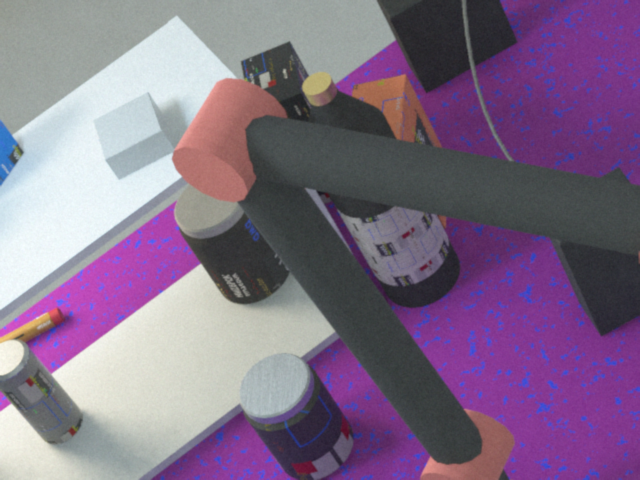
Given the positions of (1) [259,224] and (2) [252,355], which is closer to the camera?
(1) [259,224]

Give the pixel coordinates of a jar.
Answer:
(295,416)

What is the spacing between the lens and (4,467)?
81.08 inches

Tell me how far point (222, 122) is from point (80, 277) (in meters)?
0.888

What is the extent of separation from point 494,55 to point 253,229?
15.47 inches

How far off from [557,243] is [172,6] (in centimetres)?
234.5

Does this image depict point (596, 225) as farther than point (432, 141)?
No

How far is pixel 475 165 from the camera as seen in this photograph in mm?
1318

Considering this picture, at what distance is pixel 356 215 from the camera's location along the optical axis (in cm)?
188.7

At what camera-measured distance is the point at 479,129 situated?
2127 mm

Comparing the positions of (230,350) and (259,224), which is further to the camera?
(230,350)

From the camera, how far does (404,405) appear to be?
1.588 meters

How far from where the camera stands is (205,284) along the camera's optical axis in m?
2.120

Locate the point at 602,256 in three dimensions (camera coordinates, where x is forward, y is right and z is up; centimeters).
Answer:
(180.1, 27.3, -1.6)

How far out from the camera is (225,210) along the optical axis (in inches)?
78.13

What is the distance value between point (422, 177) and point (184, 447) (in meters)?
0.744

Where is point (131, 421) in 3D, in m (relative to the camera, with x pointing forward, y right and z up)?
(2.031, -0.206, -0.198)

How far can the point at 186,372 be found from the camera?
204.6 cm
